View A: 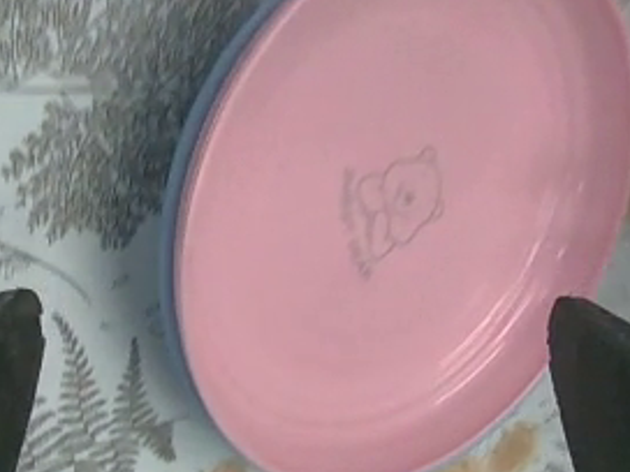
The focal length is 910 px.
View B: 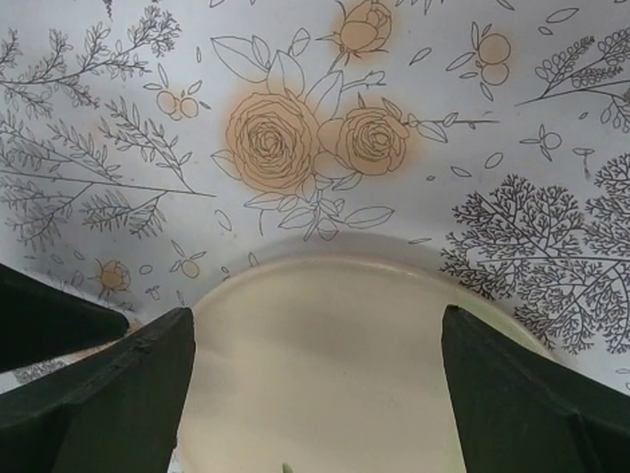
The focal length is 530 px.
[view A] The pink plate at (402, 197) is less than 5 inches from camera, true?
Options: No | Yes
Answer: No
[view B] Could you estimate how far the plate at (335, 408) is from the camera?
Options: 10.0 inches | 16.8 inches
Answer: 10.0 inches
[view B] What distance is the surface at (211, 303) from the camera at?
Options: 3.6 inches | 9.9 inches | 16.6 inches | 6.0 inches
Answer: 9.9 inches
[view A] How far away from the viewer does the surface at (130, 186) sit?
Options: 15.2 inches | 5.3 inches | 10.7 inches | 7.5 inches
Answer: 10.7 inches
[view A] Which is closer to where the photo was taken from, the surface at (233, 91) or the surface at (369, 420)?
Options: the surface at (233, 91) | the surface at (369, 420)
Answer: the surface at (233, 91)
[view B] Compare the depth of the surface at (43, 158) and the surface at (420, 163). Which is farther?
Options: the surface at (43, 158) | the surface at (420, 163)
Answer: the surface at (43, 158)
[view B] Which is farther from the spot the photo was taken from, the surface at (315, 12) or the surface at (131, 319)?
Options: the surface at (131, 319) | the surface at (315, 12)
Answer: the surface at (131, 319)
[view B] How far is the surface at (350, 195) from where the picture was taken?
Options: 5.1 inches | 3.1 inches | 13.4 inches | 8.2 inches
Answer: 8.2 inches
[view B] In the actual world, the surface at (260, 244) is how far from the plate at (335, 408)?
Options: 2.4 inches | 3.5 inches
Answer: 3.5 inches
